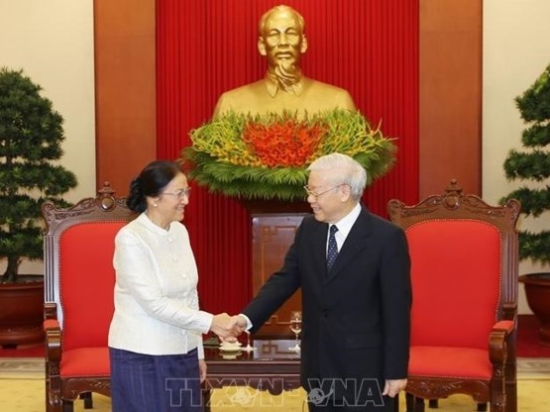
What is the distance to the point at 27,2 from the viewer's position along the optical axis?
7185mm

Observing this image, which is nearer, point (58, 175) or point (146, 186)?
point (146, 186)

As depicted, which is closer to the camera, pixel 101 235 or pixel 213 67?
pixel 101 235

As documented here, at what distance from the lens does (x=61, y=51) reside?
7138 millimetres

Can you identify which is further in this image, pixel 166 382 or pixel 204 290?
pixel 204 290

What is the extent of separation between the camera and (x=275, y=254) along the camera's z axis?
16.6ft

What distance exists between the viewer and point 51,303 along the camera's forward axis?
4.25m

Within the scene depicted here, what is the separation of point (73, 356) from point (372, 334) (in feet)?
5.86

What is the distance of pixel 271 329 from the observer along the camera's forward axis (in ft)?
15.6

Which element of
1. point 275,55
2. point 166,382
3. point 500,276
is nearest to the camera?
point 166,382

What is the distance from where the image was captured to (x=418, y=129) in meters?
6.75

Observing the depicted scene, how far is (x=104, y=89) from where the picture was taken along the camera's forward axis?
6.80 metres

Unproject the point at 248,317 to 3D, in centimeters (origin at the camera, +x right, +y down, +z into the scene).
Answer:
(-9, 38, 309)

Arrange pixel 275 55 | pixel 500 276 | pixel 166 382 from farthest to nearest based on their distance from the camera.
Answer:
pixel 275 55, pixel 500 276, pixel 166 382

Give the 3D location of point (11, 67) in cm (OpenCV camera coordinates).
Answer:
(-206, -108, 718)

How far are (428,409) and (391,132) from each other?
267 centimetres

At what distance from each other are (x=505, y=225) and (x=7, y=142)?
362 cm

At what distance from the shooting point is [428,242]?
4.38 metres

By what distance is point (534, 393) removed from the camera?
494cm

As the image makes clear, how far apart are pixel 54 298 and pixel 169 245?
1603 millimetres

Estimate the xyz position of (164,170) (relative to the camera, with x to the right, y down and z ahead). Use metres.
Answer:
(-0.35, -0.11, 2.88)

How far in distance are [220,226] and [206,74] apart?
115 cm

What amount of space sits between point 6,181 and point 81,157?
94 centimetres
